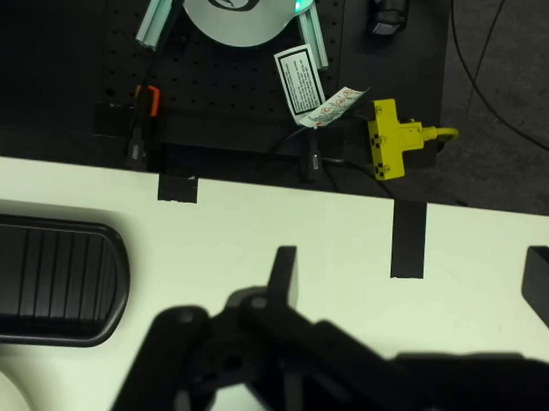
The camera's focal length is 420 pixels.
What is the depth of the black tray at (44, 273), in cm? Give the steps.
Actual size ≈ 14.8 cm
Edge pixels: (39, 343), (45, 219)
Apparent size = √((45 − 39)² + (343 − 219)²) = 124 px
Distance from the camera = focal length × actual size / apparent size = 420 × 14.8 / 124 = 50.1 cm
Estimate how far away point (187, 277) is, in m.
0.562
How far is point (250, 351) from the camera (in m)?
0.114
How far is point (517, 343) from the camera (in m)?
0.646
